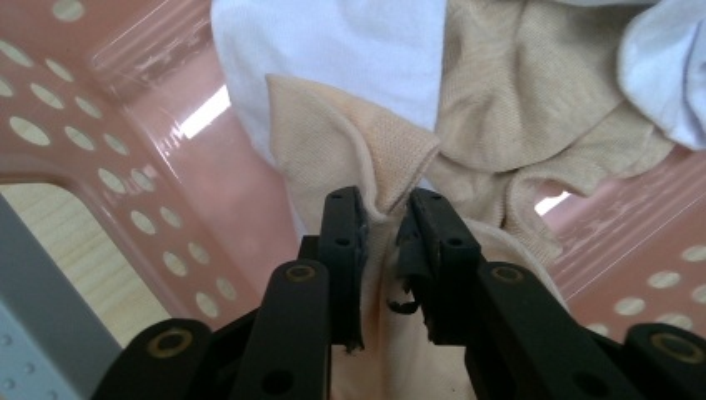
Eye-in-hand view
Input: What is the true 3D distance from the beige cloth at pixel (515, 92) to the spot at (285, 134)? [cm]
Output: 8.2 centimetres
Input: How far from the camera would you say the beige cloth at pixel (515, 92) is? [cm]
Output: 12.5 centimetres
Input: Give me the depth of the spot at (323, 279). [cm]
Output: 6.8 centimetres
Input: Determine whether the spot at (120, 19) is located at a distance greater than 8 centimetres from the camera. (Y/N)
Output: Y
